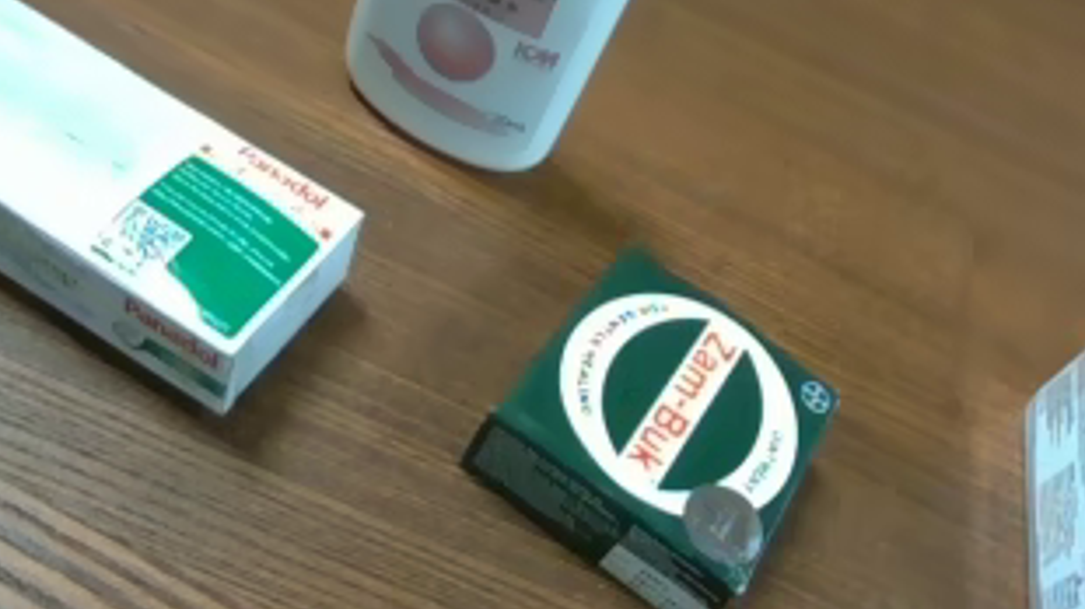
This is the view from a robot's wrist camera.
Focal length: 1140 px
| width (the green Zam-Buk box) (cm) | 6.2 |
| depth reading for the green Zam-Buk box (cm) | 24.0 |
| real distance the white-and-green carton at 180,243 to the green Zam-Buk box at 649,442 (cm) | 10.4 |
